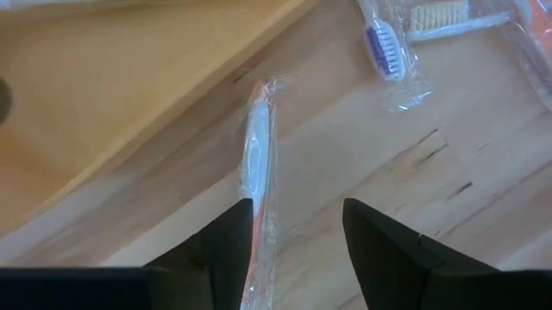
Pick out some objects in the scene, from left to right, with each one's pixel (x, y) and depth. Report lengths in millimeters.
1. yellow wooden box: [88, 84]; 145 mm
2. wrapped toothbrush: [257, 183]; 151 mm
3. wrapped toothbrush: [387, 45]; 143 mm
4. wrapped toothbrush: [428, 20]; 143 mm

